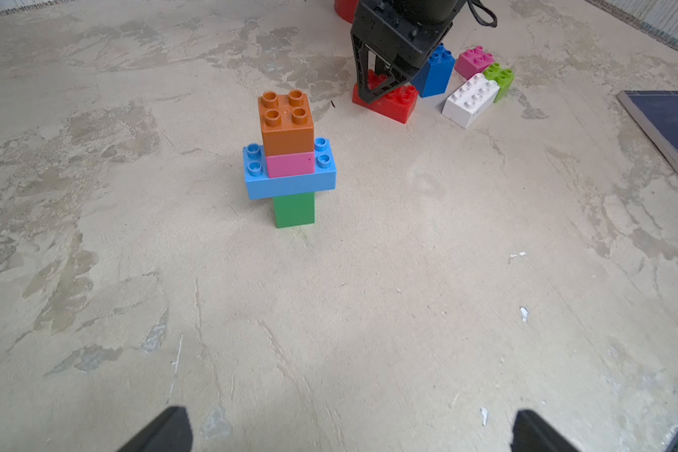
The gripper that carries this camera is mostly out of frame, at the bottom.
Q1. My fingers need to get to the white brick. Left or right, up or down, forward or back, by how much each? Round it.
A1. right 12 cm, up 5 cm, forward 32 cm

